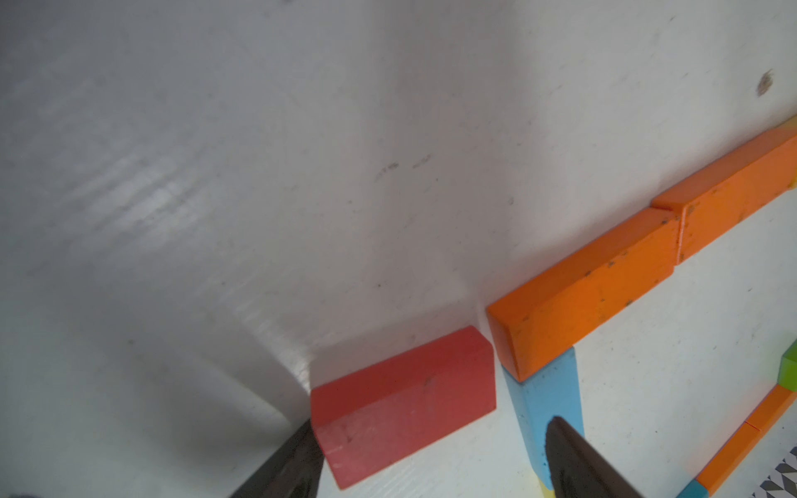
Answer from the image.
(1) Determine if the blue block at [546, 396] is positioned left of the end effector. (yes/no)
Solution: No
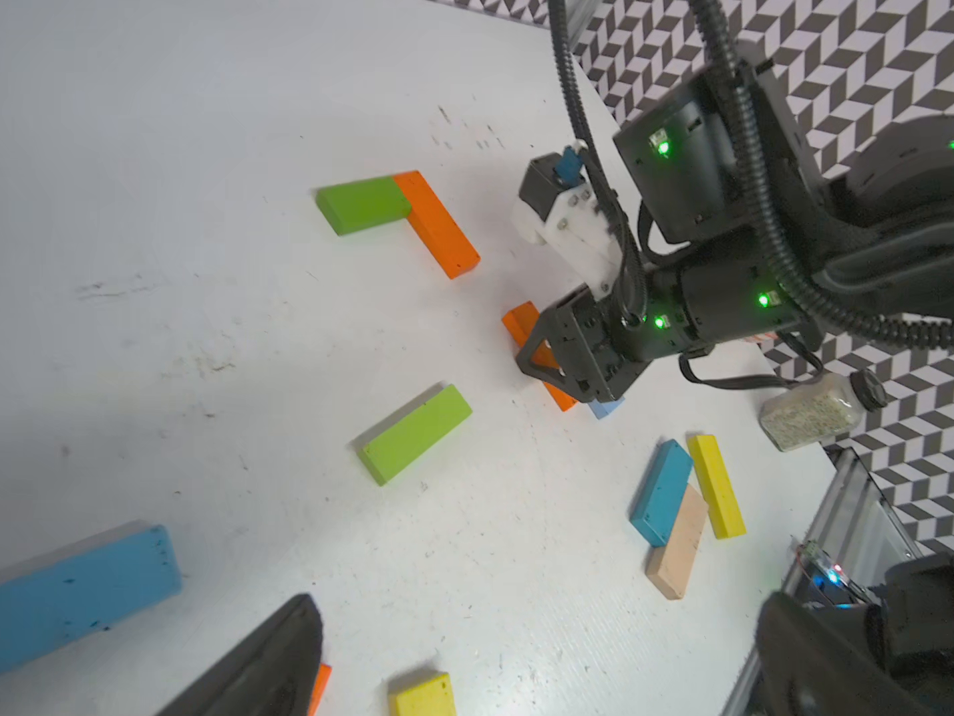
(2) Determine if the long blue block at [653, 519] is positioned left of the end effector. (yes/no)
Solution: No
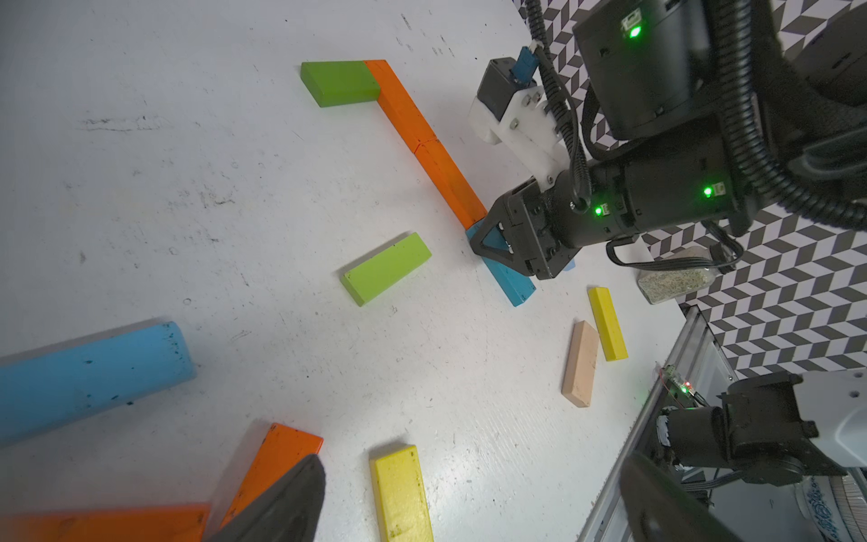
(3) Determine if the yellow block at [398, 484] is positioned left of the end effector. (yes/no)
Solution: Yes
